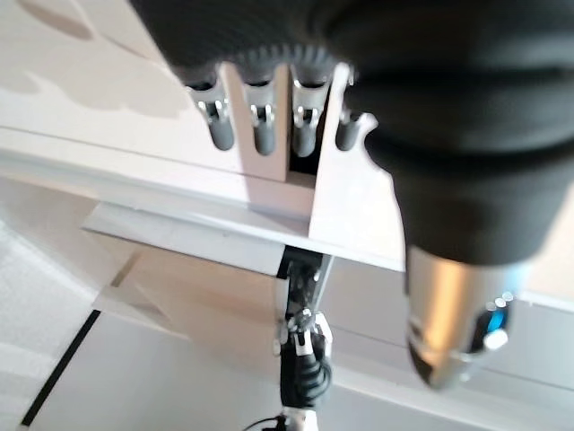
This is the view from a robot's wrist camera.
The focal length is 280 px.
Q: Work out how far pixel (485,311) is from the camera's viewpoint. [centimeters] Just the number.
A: 7.0
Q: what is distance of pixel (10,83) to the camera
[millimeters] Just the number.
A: 258
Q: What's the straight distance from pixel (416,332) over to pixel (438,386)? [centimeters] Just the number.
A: 2.8
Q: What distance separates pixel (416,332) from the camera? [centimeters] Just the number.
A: 8.6
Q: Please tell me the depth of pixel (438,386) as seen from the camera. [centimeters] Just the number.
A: 9.8
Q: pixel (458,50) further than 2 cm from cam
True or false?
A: True
